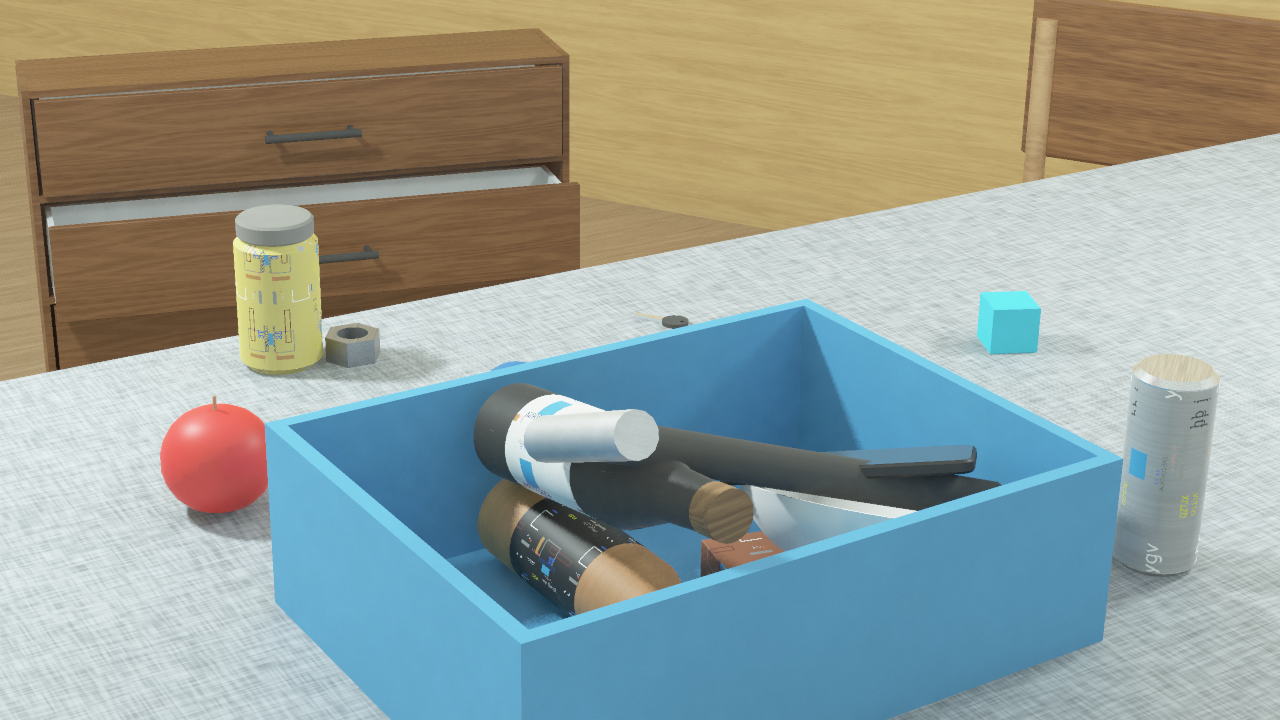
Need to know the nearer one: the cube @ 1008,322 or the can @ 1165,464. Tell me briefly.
I'd say the can.
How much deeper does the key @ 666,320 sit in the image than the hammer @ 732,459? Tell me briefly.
The key @ 666,320 is farther by 0.55 meters.
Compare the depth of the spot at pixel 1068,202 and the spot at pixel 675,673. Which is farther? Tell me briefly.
My answer is the spot at pixel 1068,202.
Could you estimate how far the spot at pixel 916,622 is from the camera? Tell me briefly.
Somewhere near 1.16 meters.
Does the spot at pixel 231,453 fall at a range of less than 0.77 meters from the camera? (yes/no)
no
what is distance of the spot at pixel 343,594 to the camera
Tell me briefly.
Approximately 1.19 meters.
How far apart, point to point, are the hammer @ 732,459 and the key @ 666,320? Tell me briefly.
Approximately 0.55 meters.
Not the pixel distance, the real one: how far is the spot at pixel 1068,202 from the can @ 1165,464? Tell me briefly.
About 0.77 meters, straight-line.
